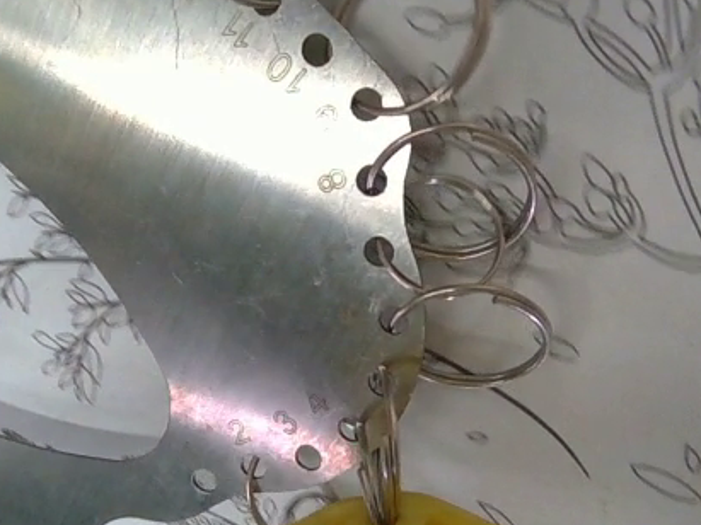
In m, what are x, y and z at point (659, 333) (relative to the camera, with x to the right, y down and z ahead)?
(0.044, 0.010, 0.094)

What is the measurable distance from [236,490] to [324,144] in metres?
0.06

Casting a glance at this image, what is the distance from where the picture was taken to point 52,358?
0.399 feet

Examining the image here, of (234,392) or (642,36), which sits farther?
(234,392)

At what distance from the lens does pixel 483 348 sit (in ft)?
0.33

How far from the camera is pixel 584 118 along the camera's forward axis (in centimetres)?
8.9

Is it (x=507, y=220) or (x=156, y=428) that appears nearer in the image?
(x=507, y=220)

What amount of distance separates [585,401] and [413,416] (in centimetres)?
2.7

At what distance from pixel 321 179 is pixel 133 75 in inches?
1.21

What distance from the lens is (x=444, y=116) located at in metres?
0.09

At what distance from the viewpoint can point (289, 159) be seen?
95 millimetres

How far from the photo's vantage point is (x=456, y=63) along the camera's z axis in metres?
0.09

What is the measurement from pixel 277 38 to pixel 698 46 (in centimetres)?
5.5

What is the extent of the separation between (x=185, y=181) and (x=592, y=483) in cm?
7.8

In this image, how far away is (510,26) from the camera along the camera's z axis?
0.09m

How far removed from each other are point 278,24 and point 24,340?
0.07 metres

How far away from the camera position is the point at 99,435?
123mm

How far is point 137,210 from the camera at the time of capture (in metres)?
0.10

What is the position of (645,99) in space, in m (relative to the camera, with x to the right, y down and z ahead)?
(0.039, -0.021, 0.086)

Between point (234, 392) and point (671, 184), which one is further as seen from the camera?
point (234, 392)

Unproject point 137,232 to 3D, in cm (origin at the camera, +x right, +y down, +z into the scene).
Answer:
(-3.3, -0.5, 10.4)
